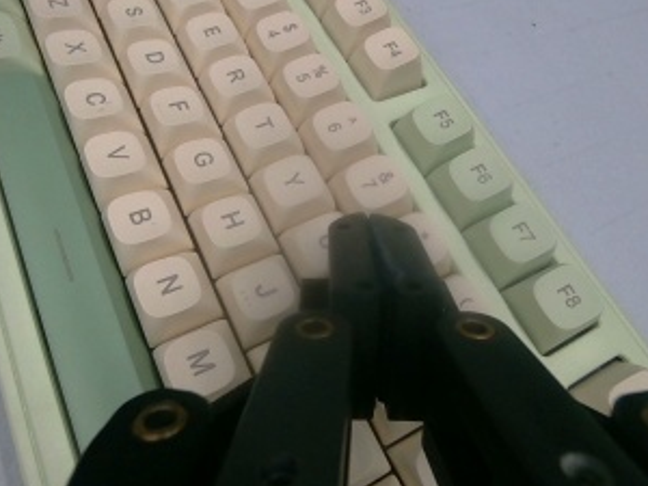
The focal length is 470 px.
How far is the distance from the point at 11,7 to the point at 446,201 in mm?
136

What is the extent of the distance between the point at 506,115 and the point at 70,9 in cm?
16.0

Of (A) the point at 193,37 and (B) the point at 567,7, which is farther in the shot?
(B) the point at 567,7

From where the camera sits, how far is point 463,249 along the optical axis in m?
0.121

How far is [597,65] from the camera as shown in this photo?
0.717 ft

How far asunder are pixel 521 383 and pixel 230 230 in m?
0.074

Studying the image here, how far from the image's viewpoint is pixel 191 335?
101mm

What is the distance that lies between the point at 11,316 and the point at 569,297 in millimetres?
128

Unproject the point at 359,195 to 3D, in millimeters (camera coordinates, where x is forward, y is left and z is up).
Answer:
(120, -9, 12)

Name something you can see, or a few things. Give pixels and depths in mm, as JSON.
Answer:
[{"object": "keyboard", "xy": [197, 178], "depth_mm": 118}]

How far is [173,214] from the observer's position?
114mm

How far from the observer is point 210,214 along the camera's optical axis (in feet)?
0.373

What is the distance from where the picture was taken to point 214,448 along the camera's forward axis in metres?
0.061

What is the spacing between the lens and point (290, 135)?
0.127m

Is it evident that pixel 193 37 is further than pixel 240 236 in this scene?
Yes

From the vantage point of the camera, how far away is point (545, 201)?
0.575ft

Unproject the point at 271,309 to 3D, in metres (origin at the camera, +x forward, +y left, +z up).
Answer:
(0.106, 0.012, -0.015)

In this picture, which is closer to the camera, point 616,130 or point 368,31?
point 368,31
